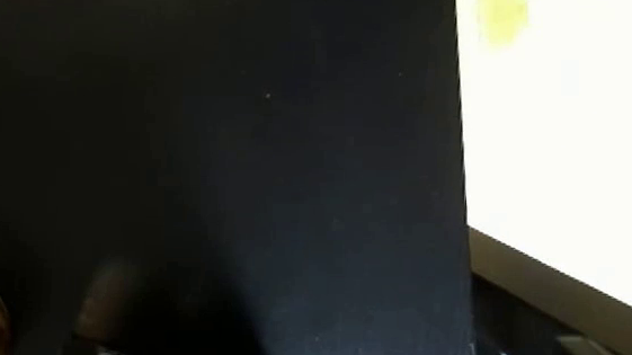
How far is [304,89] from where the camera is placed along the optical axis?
0.386m

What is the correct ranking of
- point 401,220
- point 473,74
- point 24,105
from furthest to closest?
point 473,74 > point 401,220 > point 24,105

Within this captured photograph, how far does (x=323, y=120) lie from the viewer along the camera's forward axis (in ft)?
1.281

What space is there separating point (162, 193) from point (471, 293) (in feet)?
0.521

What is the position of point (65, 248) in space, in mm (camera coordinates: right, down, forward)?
(-121, 34, 390)

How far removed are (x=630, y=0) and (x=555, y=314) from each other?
0.847m

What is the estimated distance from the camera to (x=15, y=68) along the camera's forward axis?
0.368 m

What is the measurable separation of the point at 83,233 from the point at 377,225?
141 millimetres

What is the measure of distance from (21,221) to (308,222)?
0.138m

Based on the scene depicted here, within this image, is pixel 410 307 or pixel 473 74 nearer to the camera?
pixel 410 307

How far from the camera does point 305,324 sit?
0.414 m

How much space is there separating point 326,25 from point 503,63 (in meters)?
0.798

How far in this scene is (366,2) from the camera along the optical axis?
38.1 cm

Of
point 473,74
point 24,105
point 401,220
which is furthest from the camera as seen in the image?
point 473,74

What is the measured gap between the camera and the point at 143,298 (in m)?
0.400

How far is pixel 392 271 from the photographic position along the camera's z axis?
1.351 feet

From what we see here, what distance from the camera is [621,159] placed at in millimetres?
1194

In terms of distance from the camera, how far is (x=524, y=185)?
1187mm

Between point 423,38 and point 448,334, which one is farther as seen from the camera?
point 448,334

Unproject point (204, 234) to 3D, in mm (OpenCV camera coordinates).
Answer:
(-53, 27, 396)

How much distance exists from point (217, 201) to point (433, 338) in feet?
0.423

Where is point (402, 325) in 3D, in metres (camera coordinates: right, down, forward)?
(0.042, 0.074, 0.420)

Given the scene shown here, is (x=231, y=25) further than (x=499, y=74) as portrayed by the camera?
No
